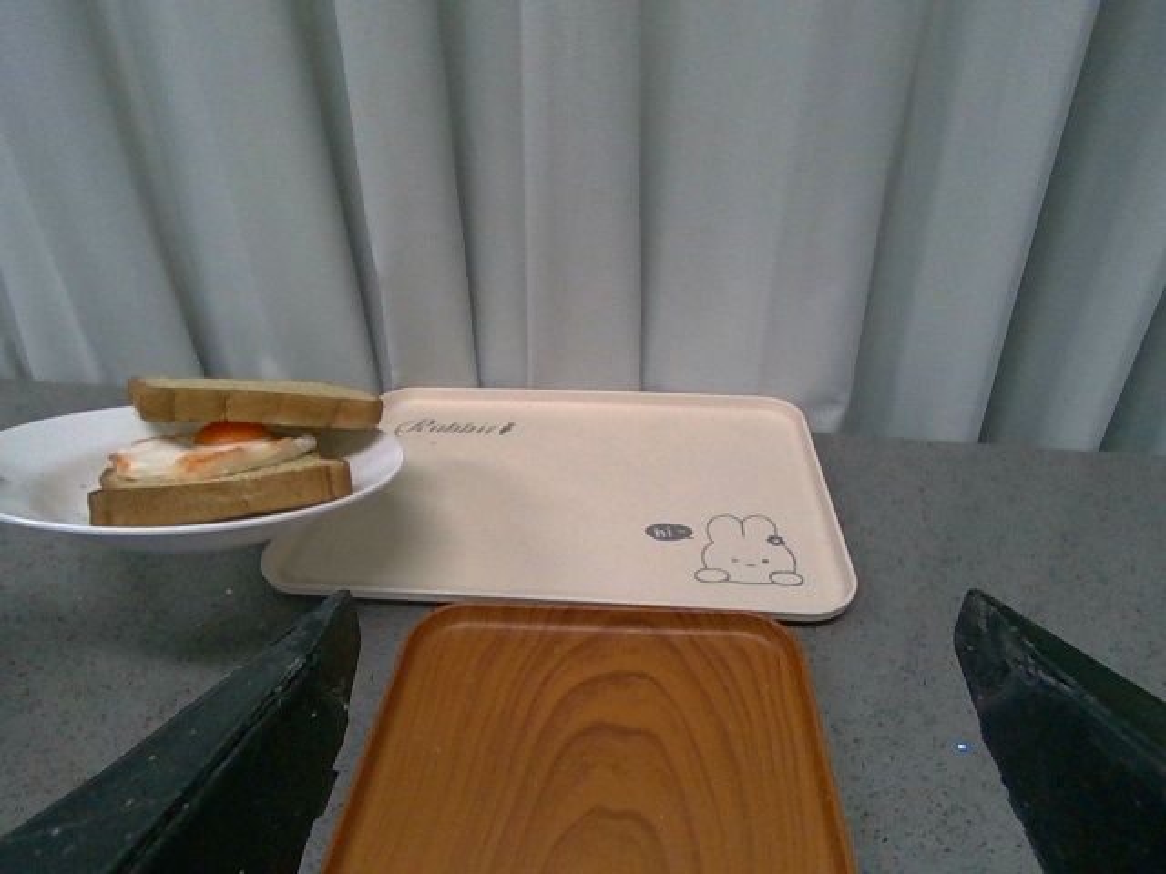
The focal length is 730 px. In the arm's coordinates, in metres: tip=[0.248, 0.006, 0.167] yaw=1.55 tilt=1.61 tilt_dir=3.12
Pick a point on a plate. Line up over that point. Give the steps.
Plate: pixel (53, 456)
Going straight down, the gripper lands: below the image
Offset right in the image ≈ -0.321 m
Offset up in the image ≈ 0.283 m
Image right, in the arm's axes = (cos(yaw), sin(yaw)) = (cos(1.55), sin(1.55)) = (0.021, 1.000)
Image up, in the arm's axes = (-sin(yaw), cos(yaw)) = (-1.000, 0.021)
Move = offset right × image right + offset up × image up = -0.321 × (0.021, 1.000) + 0.283 × (-1.000, 0.021) = (-0.290, -0.315) m
Goal = tip + move = (0.248, 0.006) + (-0.290, -0.315) = (-0.042, -0.309) m
Length of the move = √((-0.290)² + (-0.315)²) = 0.428 m
Lined up already (within 0.02 m)? 0.428 ≥ 0.02, so no
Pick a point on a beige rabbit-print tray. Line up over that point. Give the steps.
Beige rabbit-print tray: pixel (583, 490)
Going straight down, the gripper lands: below the image
Offset right in the image ≈ -0.018 m
Offset up in the image ≈ 0.390 m
Image right, in the arm's axes = (cos(yaw), sin(yaw)) = (cos(1.55), sin(1.55)) = (0.021, 1.000)
Image up, in the arm's axes = (-sin(yaw), cos(yaw)) = (-1.000, 0.021)
Move = offset right × image right + offset up × image up = -0.018 × (0.021, 1.000) + 0.390 × (-1.000, 0.021) = (-0.390, -0.010) m
Goal = tip + move = (0.248, 0.006) + (-0.390, -0.010) = (-0.142, -0.004) m
Length of the move = √((-0.390)² + (-0.010)²) = 0.390 m
Lined up already (within 0.02 m)? 0.390 ≥ 0.02, so no
